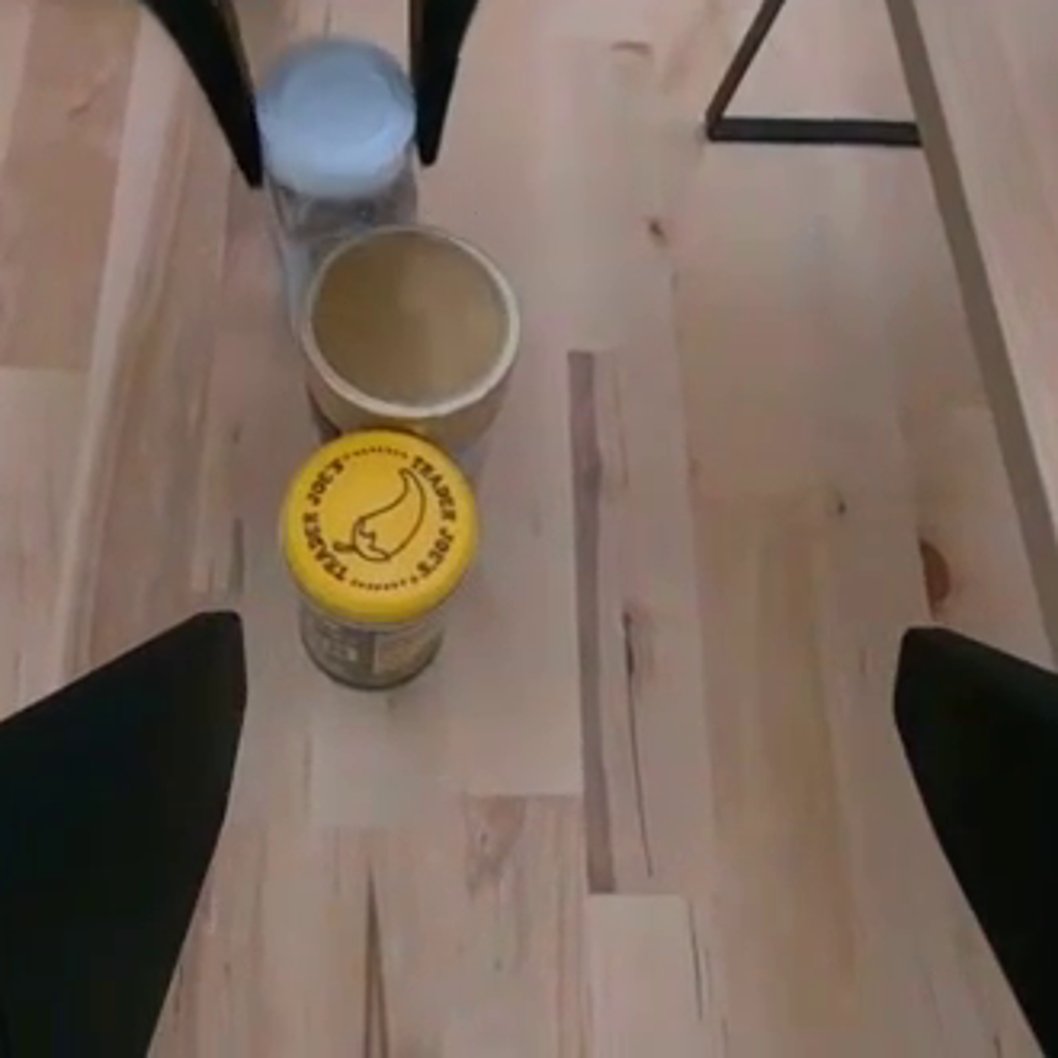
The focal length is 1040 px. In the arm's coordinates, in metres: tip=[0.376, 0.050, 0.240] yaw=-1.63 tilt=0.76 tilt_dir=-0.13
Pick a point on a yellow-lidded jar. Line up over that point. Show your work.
Yellow-lidded jar: at (379, 511)
Going straight down, the gripper lands at: (458, 846)
Error right in the image ≈ -0.027 m
Error up in the image ≈ 0.070 m
Image right, in the arm's axes = (cos(yaw), sin(yaw)) = (cos(-1.63), sin(-1.63)) = (-0.059, -0.998)
Image up, in the arm's axes = (-sin(yaw), cos(yaw)) = (0.998, -0.059)
Move = error right × image right + error up × image up = -0.027 × (-0.059, -0.998) + 0.070 × (0.998, -0.059) = (0.071, 0.023) m
Goal = tip + move = (0.376, 0.050) + (0.071, 0.023) = (0.447, 0.073) m
Distance to move = √(0.071² + 0.023²) = 0.075 m
Lined up to begin with (within 0.02 m)? 0.075 ≥ 0.02, so no
